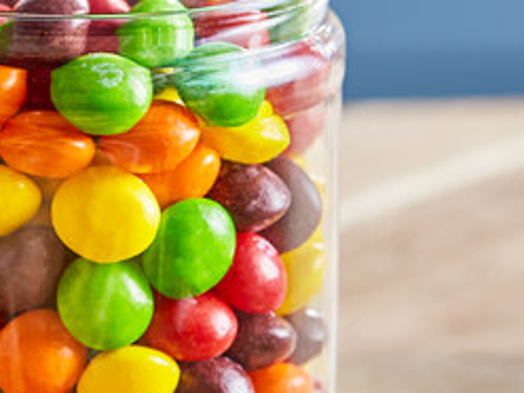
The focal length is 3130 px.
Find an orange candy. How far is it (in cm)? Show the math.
Pixel: (155, 140)
Opposite edges: (110, 157), (195, 123)
Span in pixels = sqrt((195 - 110)^2 + (157 - 123)^2) = 92 px
True span: about 1.1 cm
Distance = focal length * true span / span in pixels = 3130 * 1.1 / 92 = 37.4 cm
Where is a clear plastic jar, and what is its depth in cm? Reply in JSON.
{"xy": [66, 235], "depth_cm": 39.1}
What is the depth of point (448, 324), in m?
0.531
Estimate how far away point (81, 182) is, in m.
0.389
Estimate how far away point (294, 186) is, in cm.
40.7
